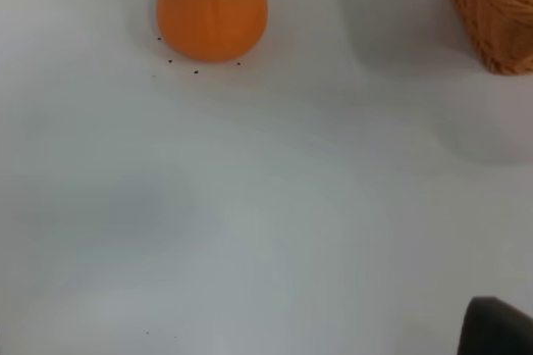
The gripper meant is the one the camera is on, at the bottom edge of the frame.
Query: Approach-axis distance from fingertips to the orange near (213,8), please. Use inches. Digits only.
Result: 13.7
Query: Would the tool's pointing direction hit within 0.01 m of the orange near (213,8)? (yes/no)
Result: No
